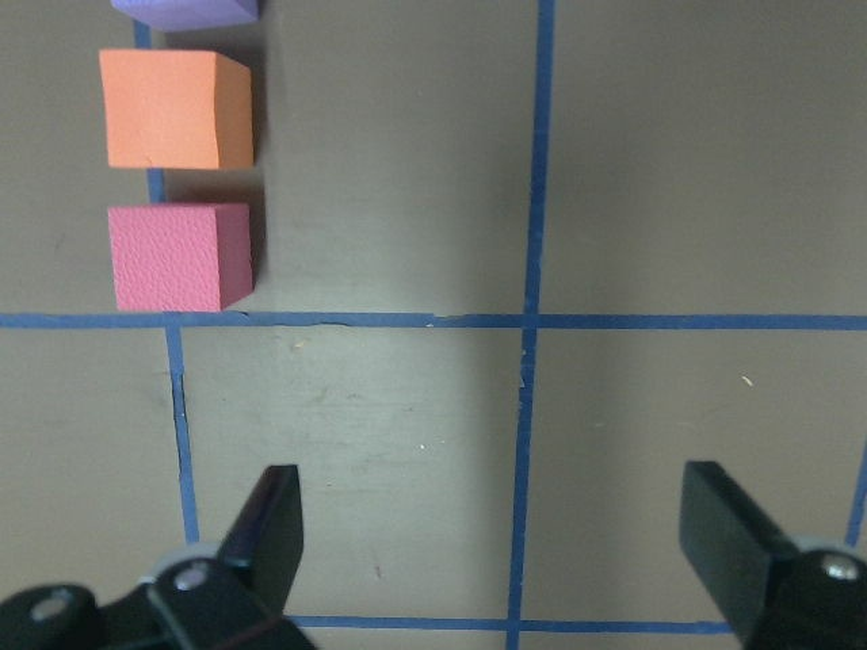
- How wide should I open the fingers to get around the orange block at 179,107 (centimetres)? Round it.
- 8 cm.
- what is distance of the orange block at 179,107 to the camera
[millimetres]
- 333 mm.
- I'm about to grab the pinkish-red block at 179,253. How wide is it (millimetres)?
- 77 mm.
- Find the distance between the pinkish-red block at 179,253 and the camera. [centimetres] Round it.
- 35 cm.
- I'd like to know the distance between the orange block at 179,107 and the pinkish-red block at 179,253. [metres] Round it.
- 0.08 m.
